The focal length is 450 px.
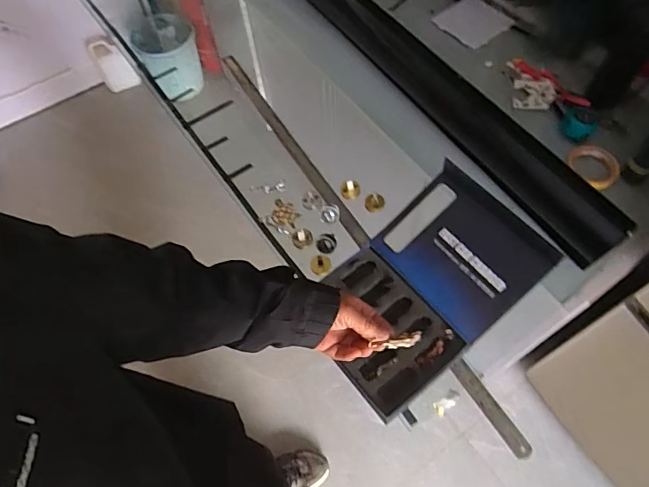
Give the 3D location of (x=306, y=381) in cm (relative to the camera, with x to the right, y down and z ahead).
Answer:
(-6.0, 44.7, 147.4)

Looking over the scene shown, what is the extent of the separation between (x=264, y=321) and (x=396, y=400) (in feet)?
0.932

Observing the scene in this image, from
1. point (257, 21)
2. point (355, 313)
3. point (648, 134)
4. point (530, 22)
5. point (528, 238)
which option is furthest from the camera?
point (257, 21)

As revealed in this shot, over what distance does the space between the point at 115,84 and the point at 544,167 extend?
6.481 feet

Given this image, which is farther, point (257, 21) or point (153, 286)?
point (257, 21)

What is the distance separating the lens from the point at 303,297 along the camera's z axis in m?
0.547

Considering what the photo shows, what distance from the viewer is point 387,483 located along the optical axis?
1.338 meters

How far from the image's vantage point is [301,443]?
1400 millimetres

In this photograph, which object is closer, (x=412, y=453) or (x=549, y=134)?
(x=549, y=134)

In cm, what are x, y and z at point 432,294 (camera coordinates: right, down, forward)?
(18.0, 8.6, 75.9)

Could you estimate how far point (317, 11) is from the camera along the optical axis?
124.8cm

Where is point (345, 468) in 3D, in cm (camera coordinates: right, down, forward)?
(6.2, 67.3, 135.9)

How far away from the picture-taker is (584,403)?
4.242 feet

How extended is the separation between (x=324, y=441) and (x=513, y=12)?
1288mm

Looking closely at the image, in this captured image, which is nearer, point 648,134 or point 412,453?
point 648,134

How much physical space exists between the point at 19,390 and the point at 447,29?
1.177 meters

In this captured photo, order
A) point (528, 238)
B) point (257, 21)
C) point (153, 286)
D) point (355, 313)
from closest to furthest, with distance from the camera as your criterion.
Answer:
1. point (153, 286)
2. point (355, 313)
3. point (528, 238)
4. point (257, 21)

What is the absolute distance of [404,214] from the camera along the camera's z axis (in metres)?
0.802

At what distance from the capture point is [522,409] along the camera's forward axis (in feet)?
4.467

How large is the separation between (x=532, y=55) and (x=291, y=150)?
0.591 metres

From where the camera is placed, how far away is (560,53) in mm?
1055

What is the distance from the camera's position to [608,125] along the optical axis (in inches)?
35.00

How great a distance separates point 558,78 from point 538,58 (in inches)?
2.49
